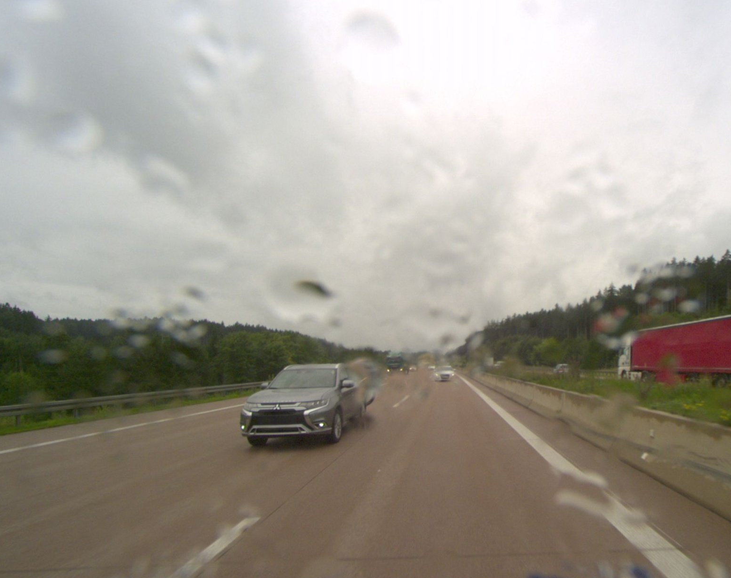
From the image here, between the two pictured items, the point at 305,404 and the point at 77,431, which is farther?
the point at 77,431

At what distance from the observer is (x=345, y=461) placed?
7.41 metres

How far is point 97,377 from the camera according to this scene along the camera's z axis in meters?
72.4

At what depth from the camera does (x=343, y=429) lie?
9.21m

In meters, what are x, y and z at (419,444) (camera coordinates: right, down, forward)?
(1.15, 3.21, 8.53)

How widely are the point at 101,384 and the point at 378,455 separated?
76798mm

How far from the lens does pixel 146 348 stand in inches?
3177

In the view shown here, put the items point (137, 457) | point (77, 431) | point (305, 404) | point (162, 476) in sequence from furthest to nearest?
point (77, 431) > point (137, 457) > point (305, 404) > point (162, 476)

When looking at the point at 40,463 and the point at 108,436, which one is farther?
the point at 108,436

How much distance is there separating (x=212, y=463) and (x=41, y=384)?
83173 mm

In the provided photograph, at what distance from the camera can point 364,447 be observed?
8691 millimetres

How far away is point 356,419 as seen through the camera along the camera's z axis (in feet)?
35.5

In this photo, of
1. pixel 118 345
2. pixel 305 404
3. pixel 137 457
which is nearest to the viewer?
pixel 305 404

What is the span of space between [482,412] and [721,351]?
15.3 meters

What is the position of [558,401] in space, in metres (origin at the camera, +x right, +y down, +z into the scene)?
(4.80, 2.72, 9.74)

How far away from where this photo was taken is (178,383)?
81.2m

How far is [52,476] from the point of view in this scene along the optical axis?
7.99 m

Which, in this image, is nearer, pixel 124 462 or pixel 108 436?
pixel 124 462

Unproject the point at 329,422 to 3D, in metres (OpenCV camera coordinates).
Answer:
(-0.65, 2.60, 8.33)

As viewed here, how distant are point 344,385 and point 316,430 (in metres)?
1.80

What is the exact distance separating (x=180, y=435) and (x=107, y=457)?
262cm

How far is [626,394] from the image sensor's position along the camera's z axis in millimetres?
8539

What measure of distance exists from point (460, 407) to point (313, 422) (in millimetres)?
8389
